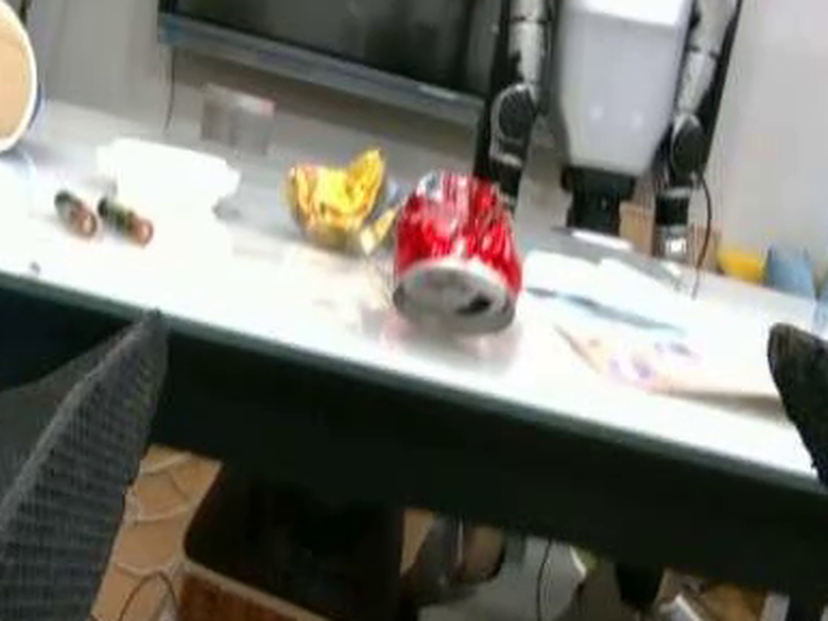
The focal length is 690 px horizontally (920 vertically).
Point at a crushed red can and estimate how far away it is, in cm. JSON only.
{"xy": [457, 267], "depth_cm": 28.2}
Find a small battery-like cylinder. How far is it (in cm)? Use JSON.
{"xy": [119, 215], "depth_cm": 34.9}
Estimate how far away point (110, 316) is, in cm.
26.4
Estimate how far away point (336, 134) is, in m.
2.580
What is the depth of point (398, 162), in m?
2.536
